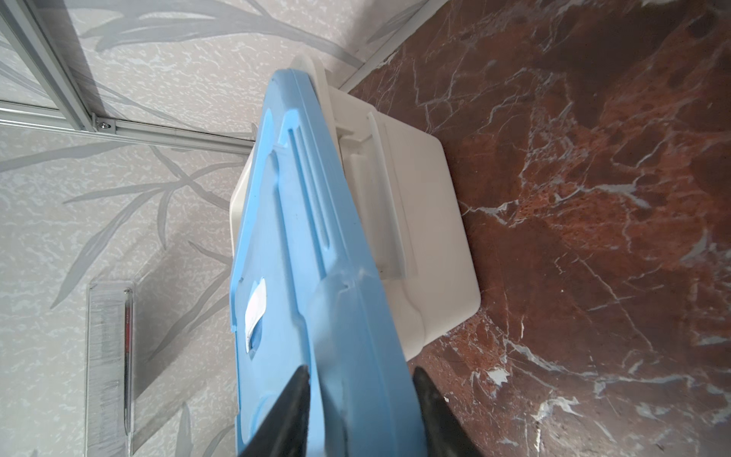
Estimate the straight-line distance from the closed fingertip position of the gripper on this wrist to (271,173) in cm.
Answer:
13.4

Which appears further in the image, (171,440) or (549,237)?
(171,440)

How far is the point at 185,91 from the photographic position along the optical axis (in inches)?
18.68

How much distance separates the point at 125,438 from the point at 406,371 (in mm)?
708

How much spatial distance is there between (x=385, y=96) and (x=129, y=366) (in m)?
0.631

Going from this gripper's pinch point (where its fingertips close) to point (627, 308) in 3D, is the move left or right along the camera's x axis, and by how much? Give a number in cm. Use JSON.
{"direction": "right", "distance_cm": 18.8}

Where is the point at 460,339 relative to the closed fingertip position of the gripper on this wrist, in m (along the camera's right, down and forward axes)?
(0.115, 0.061, 0.187)

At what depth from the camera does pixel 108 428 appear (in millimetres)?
521

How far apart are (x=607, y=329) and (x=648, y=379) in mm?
32

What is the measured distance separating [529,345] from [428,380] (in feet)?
0.654

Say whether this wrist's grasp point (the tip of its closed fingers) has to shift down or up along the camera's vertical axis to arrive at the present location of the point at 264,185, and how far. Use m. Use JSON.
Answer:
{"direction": "up", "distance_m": 0.083}

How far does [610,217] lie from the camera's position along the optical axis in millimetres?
182

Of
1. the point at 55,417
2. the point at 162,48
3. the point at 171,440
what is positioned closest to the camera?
the point at 162,48

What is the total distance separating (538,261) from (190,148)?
28.96 inches

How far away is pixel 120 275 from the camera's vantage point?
553 millimetres

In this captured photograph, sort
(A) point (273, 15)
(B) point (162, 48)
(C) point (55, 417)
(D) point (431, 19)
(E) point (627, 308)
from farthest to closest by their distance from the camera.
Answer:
(C) point (55, 417)
(B) point (162, 48)
(A) point (273, 15)
(D) point (431, 19)
(E) point (627, 308)

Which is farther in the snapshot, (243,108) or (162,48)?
(243,108)

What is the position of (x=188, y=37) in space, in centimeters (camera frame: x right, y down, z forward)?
(-23.4, -25.4, 36.2)

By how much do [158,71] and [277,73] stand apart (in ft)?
1.332

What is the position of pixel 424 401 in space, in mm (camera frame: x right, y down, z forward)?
(20, 47, 74)

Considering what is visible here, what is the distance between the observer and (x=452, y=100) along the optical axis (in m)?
0.279

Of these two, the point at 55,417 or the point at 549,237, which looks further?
the point at 55,417

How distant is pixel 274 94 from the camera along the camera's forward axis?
0.162 meters

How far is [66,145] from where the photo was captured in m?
0.516

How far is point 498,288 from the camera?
0.807ft

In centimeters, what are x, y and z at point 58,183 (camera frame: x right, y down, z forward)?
(-58.8, -8.7, 50.8)

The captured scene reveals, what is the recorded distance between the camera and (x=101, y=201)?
0.542 metres
